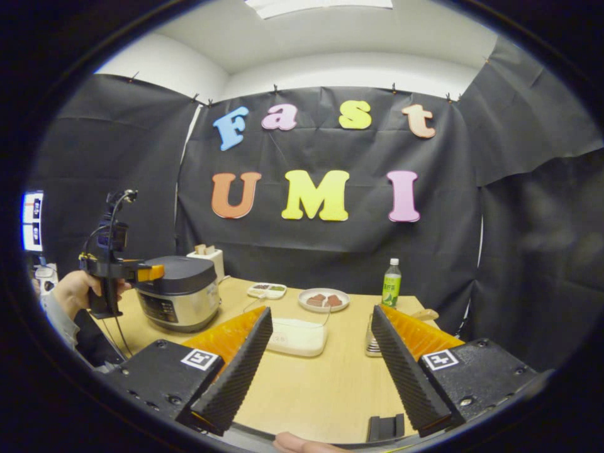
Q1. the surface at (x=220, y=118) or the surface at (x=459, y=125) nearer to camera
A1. surface at (x=459, y=125)

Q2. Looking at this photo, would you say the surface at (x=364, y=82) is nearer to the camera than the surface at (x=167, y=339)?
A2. no

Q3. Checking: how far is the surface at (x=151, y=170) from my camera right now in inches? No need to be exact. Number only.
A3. 37

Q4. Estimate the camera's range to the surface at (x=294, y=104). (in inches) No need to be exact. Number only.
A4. 42

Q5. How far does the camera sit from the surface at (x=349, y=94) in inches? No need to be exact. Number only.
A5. 39

